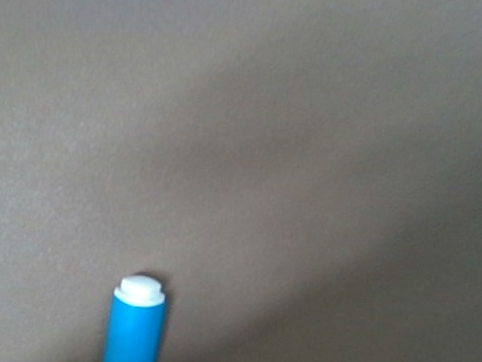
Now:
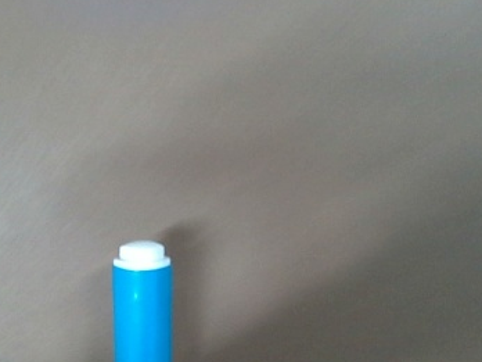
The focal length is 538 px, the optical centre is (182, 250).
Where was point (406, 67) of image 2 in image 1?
out of view
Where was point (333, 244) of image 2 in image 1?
[395, 96]
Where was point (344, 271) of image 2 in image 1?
[407, 126]
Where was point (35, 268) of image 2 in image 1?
[73, 137]
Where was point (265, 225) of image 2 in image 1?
[320, 78]
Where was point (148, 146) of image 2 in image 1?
out of view
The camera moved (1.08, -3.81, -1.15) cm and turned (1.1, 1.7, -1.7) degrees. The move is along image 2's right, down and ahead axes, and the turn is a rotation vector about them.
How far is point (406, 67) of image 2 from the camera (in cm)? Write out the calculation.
Same point in image 1: out of view, so can't triangulate
Depth ~ 16.1 cm
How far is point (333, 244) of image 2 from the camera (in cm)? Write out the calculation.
Same point in image 1: (395, 96)
Lens distortion: small
Without the rotation = (395, 96) rotated by (-1.1, -1.7, 1.7) degrees = (380, 115)
Shift in y = 115 - 244 = -129 px
Pixels from centre = 115 - 250 = -135 px
Depth = (focal length * move down - pixels from centre * move ahead) / shift = (538 * (-3.81) - (-135) * (-1.15)) / (-129) = (-2049.78 - 155.25) / (-129) = -2205.03 / (-129) = 17.1 cm
